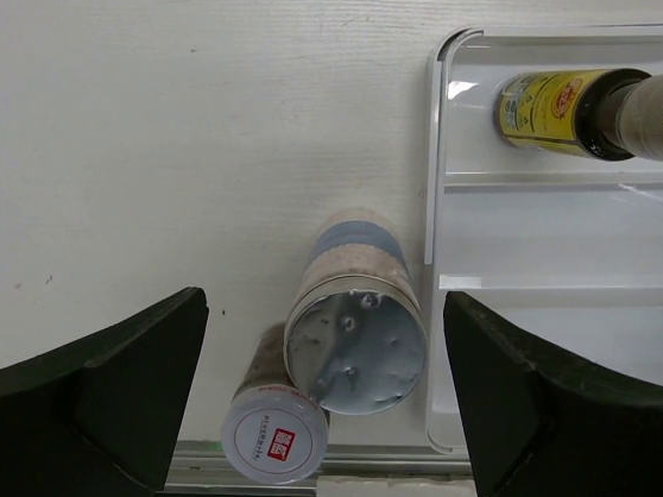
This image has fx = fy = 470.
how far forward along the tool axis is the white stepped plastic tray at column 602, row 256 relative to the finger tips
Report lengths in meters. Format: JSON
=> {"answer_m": 0.115}
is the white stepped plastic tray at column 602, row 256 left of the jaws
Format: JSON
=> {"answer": false}
